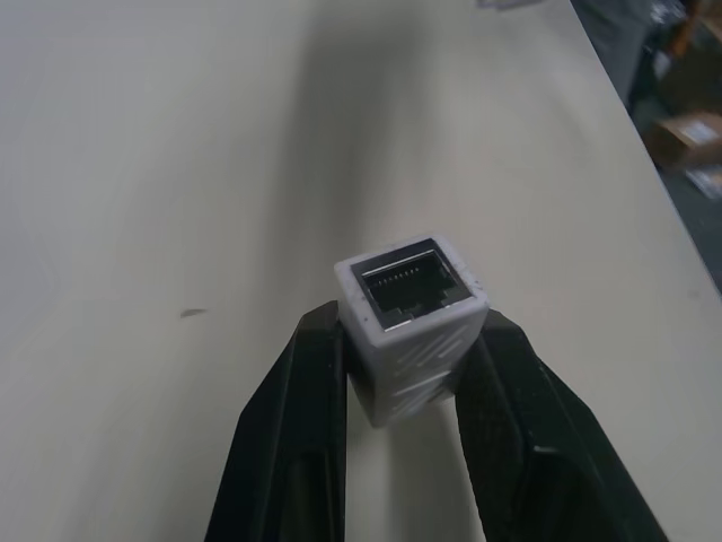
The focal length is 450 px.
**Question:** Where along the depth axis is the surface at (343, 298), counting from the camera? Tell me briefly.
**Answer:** About 8 centimetres.

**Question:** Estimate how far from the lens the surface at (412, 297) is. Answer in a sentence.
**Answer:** It's 7 centimetres away.

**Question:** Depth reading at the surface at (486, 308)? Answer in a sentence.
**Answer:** I'd estimate 7 centimetres.

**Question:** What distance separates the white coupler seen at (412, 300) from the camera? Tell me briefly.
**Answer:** 7 centimetres from the camera.

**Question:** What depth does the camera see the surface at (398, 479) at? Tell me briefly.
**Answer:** Estimated at 10 centimetres.

